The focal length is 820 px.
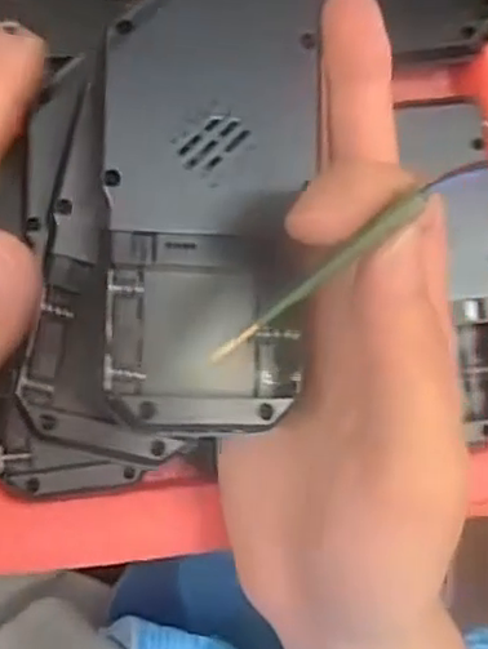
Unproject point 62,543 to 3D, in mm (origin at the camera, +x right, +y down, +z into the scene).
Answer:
(-58, 70, 258)

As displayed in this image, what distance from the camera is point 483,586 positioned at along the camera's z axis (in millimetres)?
724

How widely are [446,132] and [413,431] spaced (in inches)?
5.35

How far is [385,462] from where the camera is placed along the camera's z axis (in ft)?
0.620

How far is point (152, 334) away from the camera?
21.3 centimetres

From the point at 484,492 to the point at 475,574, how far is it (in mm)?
482

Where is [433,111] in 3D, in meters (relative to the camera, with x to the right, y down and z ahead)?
(0.064, -0.073, 0.283)

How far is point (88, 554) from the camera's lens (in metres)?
0.259

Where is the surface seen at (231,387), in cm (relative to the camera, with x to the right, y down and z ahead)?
(-0.4, 1.7, 21.9)

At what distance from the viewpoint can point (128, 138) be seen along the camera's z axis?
201mm

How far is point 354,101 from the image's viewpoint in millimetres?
216

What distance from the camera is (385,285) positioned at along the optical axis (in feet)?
0.575

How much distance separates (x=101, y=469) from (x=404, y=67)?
0.179 metres

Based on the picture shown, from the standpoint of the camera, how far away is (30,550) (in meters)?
0.256

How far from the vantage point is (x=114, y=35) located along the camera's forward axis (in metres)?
0.203
